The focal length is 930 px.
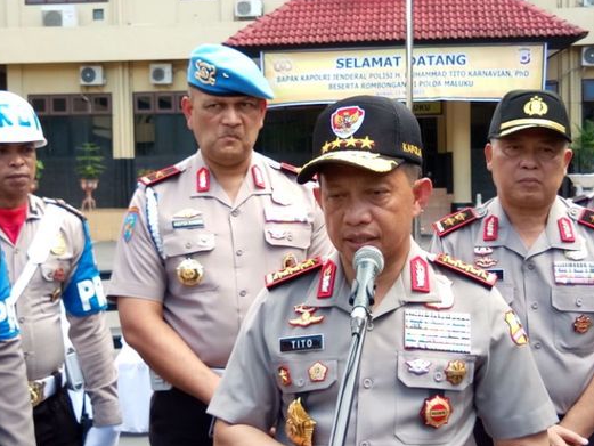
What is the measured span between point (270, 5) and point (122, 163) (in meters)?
5.03

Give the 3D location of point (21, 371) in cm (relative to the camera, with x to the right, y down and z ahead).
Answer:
(-91, 49, 303)

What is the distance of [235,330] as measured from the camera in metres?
3.05

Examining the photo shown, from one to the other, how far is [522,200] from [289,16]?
16951 mm

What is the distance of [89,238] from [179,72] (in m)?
18.4

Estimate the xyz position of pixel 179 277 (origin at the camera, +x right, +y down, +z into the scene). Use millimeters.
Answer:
(-388, 181, 3054)

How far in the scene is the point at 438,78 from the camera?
1868 cm

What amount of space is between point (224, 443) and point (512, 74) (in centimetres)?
1728

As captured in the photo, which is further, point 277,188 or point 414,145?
point 277,188

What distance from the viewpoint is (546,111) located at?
3037 millimetres

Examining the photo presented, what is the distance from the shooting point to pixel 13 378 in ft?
9.84

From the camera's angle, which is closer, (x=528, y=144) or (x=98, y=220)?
(x=528, y=144)

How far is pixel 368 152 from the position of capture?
6.74ft

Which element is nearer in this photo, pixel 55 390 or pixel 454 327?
pixel 454 327

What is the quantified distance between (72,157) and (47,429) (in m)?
19.3

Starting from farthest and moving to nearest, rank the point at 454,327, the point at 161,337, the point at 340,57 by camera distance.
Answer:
the point at 340,57, the point at 161,337, the point at 454,327

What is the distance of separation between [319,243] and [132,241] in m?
0.64

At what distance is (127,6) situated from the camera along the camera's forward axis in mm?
21429

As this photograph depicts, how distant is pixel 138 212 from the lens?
3156 millimetres

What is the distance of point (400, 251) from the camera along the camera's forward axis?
2188 millimetres

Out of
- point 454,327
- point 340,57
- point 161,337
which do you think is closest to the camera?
point 454,327

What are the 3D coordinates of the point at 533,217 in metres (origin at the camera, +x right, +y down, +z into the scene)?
(0.80, -0.02, 3.16)

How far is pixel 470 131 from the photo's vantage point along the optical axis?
20.8 meters
